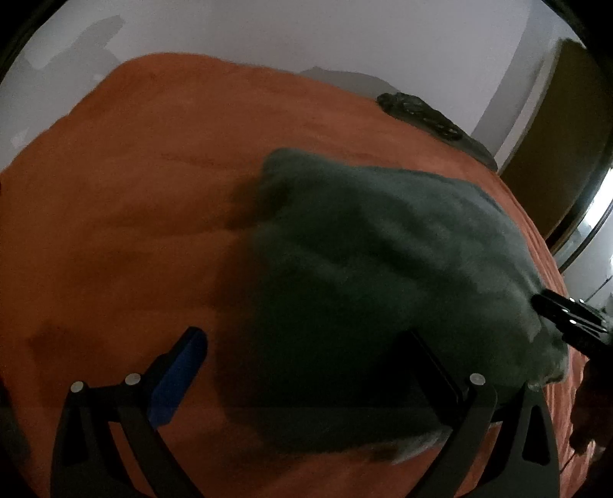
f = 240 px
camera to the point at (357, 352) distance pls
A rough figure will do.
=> 4 inches.
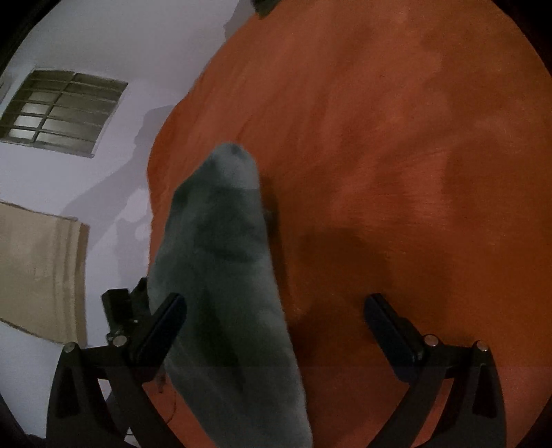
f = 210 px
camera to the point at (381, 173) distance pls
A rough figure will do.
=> 5 inches.
